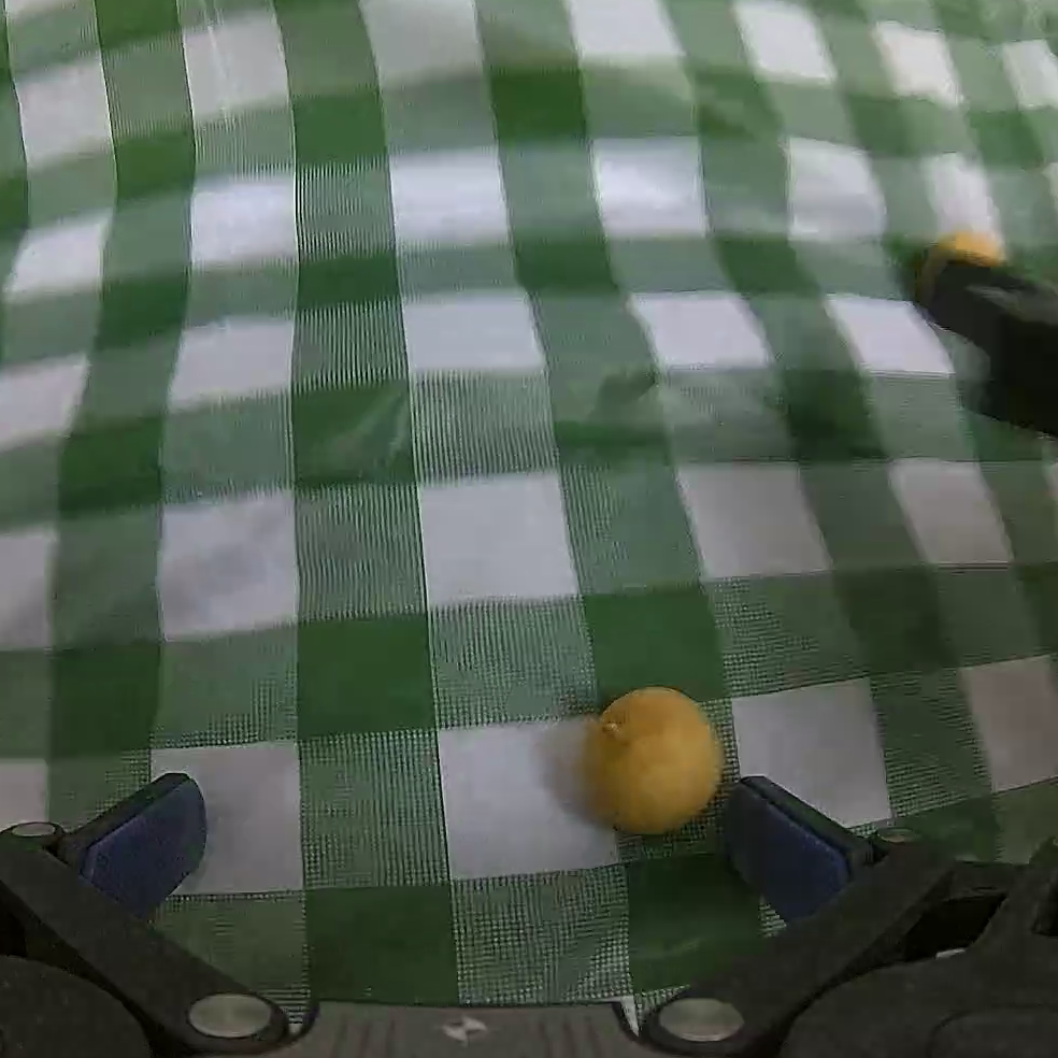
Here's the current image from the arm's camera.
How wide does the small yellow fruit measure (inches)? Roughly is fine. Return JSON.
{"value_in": 1}
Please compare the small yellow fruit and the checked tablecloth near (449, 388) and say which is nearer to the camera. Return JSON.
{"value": "small yellow fruit"}
